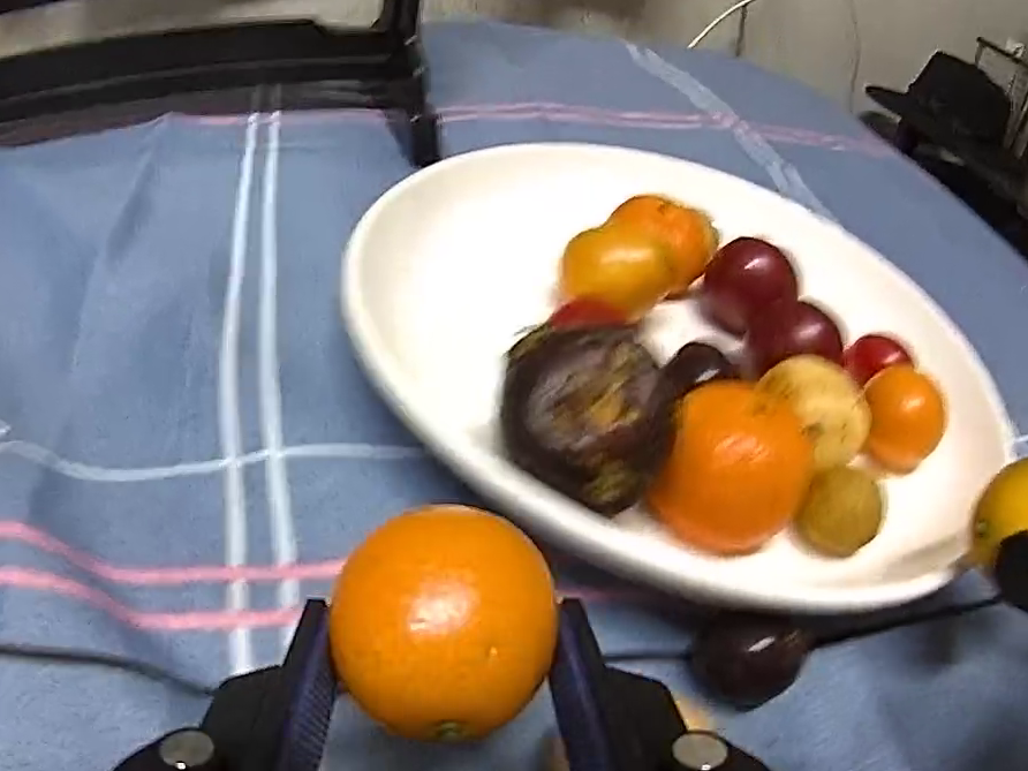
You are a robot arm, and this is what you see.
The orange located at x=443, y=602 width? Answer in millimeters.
34
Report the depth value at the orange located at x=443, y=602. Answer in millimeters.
100
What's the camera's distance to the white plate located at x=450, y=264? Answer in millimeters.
264
